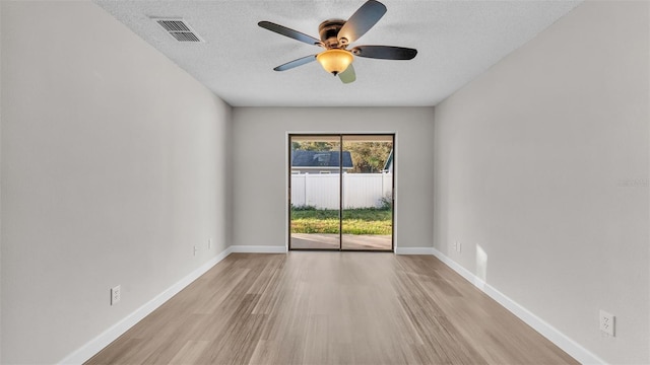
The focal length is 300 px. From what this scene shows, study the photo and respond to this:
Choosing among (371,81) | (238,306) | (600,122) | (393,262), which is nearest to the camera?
(600,122)

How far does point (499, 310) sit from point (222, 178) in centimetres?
383

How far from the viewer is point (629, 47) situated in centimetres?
169

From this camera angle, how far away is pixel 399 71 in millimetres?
3238

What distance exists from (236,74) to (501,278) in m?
3.53

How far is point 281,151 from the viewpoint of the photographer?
4895 mm

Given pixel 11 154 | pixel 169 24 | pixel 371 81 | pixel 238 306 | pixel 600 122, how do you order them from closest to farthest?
pixel 11 154, pixel 600 122, pixel 169 24, pixel 238 306, pixel 371 81

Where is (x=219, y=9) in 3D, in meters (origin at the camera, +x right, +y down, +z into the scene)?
(-0.75, -1.24, 2.12)

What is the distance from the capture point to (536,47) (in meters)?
2.43

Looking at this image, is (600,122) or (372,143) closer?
(600,122)

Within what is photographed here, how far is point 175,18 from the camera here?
7.31ft

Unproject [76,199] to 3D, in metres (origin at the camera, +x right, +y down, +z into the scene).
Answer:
(-1.60, 0.11, 1.90)

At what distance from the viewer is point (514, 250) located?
269 cm

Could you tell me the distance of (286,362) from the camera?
1.92 meters

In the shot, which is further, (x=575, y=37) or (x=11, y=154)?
(x=575, y=37)

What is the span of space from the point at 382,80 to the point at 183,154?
8.05 ft

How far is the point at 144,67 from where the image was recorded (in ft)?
8.52

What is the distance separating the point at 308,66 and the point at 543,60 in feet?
6.84

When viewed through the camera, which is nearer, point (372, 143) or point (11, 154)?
point (11, 154)

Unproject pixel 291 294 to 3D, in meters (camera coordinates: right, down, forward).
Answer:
(-0.34, 1.17, 3.07)

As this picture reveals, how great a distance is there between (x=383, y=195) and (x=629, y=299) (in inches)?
138

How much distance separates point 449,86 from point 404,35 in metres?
1.60

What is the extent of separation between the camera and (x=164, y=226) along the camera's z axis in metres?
2.89
